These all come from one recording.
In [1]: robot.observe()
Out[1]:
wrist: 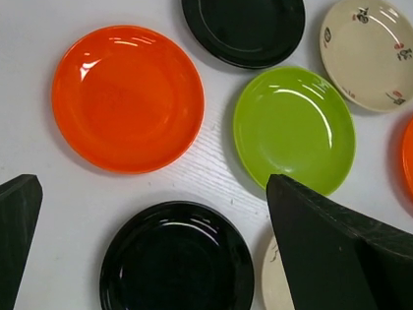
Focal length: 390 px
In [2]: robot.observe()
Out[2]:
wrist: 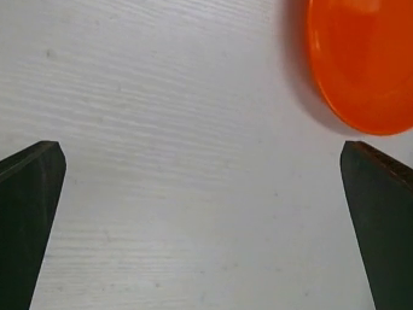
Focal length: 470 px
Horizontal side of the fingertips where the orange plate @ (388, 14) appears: right
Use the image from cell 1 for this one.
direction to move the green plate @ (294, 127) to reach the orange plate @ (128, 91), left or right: left
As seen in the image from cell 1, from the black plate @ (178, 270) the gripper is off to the left.
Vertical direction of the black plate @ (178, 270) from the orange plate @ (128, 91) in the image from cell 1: down
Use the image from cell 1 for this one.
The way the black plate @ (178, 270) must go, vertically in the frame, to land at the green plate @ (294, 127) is up.
